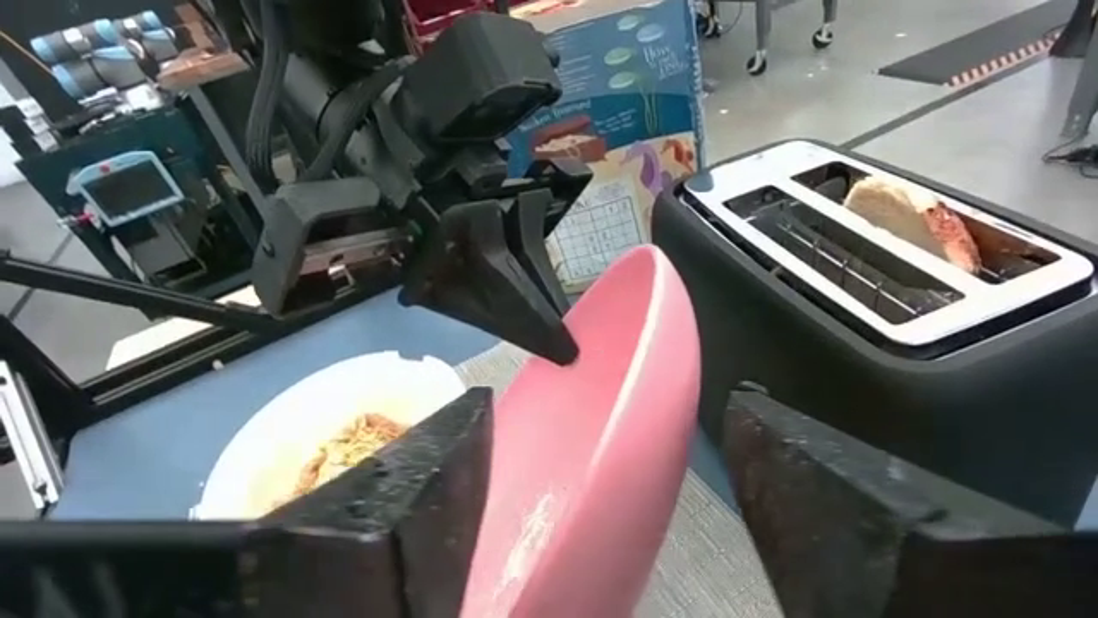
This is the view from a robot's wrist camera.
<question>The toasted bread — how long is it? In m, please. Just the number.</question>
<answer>0.06</answer>
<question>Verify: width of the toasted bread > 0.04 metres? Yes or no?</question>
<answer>no</answer>
